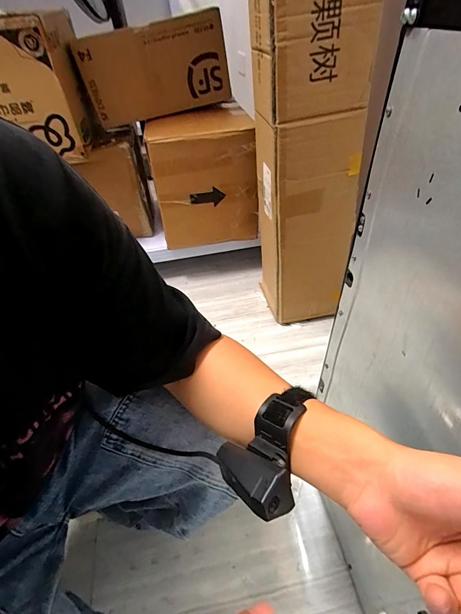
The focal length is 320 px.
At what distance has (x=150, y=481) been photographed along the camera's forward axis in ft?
1.265

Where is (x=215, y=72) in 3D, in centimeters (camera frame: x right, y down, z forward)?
(-4.1, -65.5, 89.4)

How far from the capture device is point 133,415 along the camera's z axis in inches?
14.85

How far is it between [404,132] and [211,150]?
71.8cm

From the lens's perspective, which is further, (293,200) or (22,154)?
(293,200)

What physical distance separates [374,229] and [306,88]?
0.443m

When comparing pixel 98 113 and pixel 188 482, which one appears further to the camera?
pixel 98 113

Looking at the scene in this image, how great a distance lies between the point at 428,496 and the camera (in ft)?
0.617

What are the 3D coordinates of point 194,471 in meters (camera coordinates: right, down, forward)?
(-0.042, 0.192, 0.375)

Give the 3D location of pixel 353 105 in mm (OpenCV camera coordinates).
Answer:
(245, -399, 635)

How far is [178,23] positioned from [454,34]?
88.7cm

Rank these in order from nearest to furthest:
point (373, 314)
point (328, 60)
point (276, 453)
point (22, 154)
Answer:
point (22, 154), point (276, 453), point (373, 314), point (328, 60)

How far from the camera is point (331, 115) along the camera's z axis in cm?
63.9

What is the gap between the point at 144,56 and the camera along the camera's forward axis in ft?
2.803

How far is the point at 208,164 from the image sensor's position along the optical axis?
899mm

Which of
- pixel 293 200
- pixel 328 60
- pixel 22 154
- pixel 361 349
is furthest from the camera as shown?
pixel 293 200

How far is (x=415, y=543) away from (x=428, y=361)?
0.419ft

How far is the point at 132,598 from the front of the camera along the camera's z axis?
0.553 metres

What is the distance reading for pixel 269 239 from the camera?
3.456 feet

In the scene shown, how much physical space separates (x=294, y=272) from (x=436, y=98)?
66.2 cm

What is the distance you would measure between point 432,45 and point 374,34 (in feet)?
1.717

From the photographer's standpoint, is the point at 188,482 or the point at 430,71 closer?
the point at 430,71

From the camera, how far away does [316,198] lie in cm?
74.3
